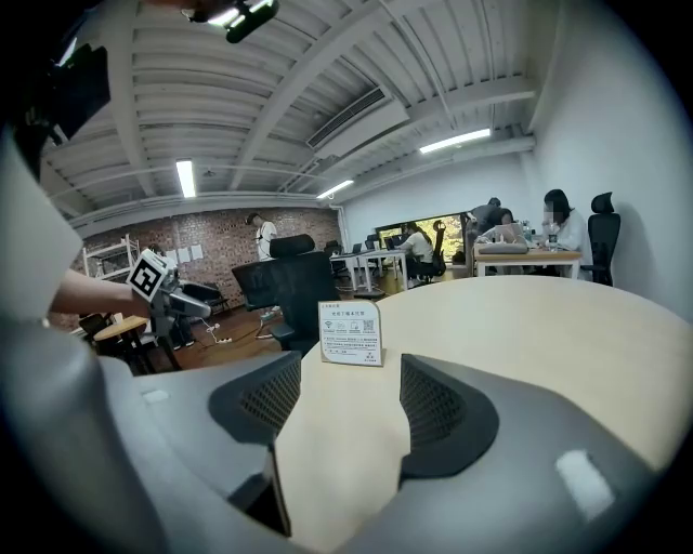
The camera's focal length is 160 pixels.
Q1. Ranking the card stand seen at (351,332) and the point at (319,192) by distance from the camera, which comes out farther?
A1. the point at (319,192)

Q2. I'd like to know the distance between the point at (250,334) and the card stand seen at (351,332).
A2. 2.30m

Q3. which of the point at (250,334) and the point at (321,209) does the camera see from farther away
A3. the point at (321,209)

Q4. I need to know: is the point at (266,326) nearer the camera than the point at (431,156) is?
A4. yes

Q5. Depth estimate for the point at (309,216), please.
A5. 4.73m

